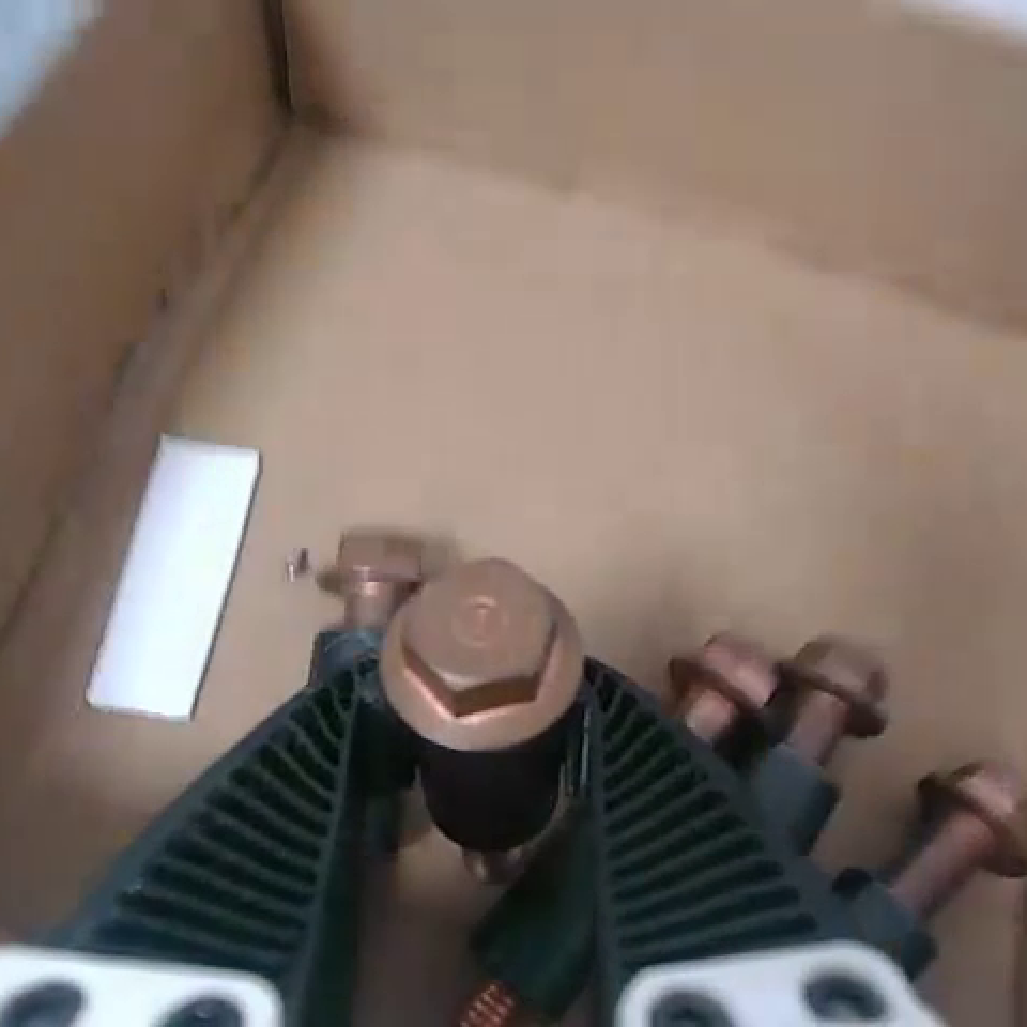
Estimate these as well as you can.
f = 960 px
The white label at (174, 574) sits 177 mm from the camera.
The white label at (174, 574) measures 20 mm across.
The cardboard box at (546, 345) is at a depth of 210 mm.
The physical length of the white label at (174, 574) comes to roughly 52 mm.
